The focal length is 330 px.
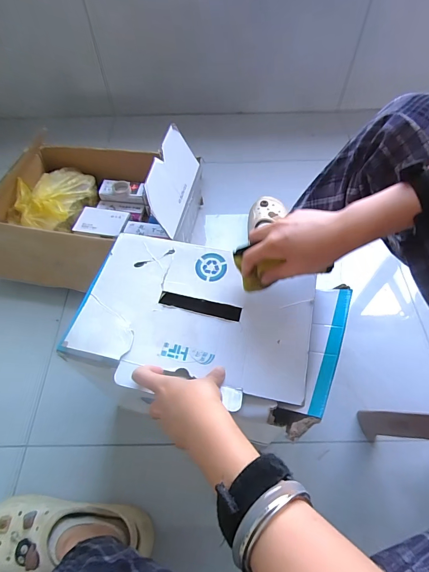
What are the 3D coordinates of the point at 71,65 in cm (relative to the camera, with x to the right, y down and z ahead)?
(-46.5, -71.8, 106.2)

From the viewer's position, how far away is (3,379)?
2.274ft

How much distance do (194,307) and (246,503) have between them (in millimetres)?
254

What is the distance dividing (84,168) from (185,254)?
1.969ft

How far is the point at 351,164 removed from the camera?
0.461 meters

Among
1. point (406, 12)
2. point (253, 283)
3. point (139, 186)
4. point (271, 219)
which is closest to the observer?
point (253, 283)

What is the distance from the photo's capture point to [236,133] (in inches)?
48.09

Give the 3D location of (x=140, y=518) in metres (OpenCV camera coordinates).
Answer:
(-0.119, 0.373, 0.522)

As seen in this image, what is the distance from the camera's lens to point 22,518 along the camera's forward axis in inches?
19.59

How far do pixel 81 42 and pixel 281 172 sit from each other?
2.437 feet

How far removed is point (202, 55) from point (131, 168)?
1.679 feet

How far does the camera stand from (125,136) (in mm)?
1193

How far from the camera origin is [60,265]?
0.723 m

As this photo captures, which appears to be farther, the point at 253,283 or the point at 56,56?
the point at 56,56

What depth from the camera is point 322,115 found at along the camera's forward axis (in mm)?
1150

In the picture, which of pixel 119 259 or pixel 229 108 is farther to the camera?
pixel 229 108

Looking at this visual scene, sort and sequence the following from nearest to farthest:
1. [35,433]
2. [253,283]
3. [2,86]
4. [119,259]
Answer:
[253,283] → [119,259] → [35,433] → [2,86]

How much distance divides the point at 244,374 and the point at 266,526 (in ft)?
0.667

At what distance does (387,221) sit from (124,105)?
1.143 meters

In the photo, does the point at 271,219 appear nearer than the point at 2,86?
Yes

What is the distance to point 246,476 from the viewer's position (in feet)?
0.715

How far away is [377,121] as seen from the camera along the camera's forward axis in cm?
42.4

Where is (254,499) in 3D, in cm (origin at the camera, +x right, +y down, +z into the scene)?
(2.5, 13.5, 20.6)
